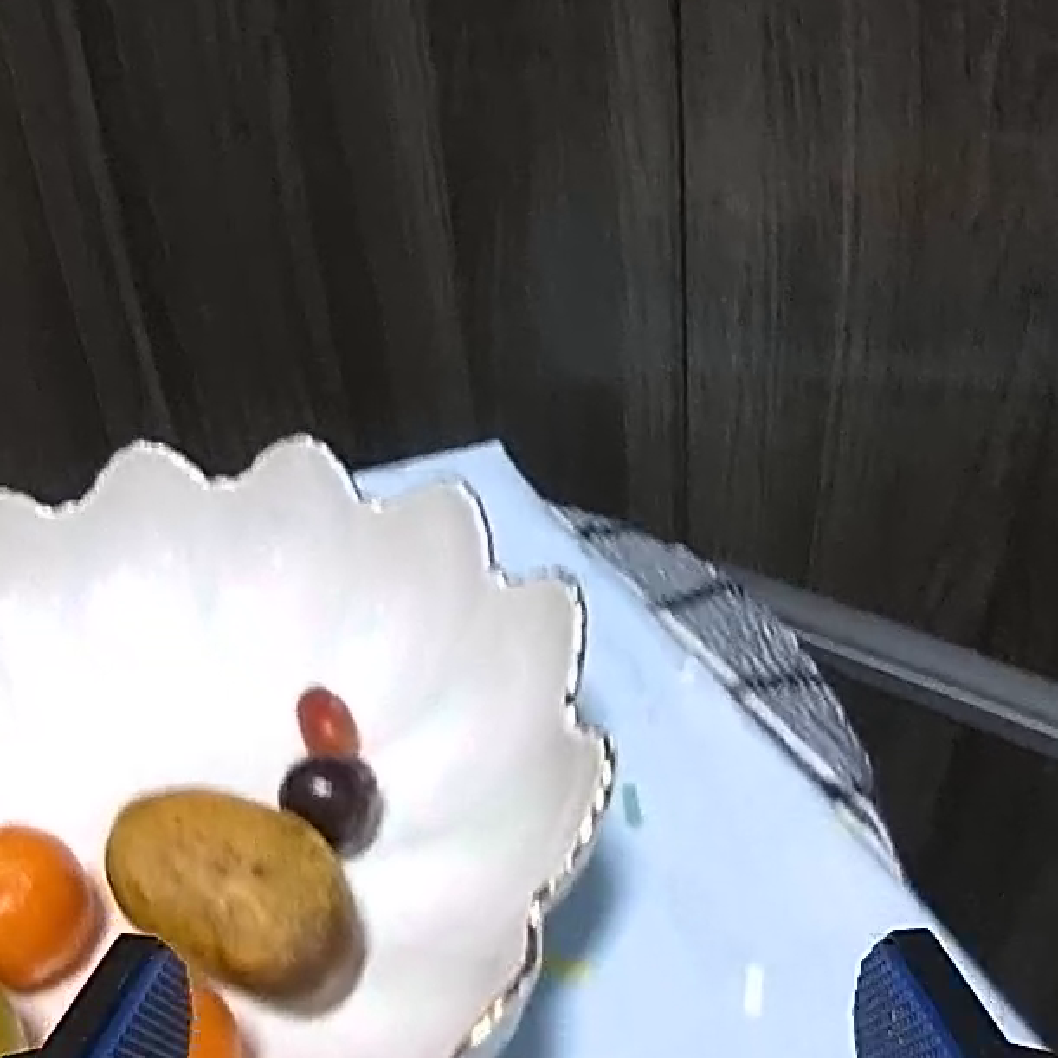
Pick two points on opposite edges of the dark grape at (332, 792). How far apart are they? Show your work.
Actual size ≈ 3.0 cm
Endpoints: (296, 763), (378, 829)
Size in pixels = sqrt((378 - 296)^2 + (829 - 763)^2) = 105 px
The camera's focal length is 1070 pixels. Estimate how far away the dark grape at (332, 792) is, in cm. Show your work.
Depth = focal length * actual size / size in pixels = 1070 * 3.0 / 105 = 30.6 cm
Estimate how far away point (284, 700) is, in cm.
34.5
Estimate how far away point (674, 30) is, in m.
0.325
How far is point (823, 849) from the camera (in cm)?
28.4
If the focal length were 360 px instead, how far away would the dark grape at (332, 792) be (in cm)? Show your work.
Depth = focal length * actual size / size in pixels = 360 * 3.0 / 105 = 10.3 cm
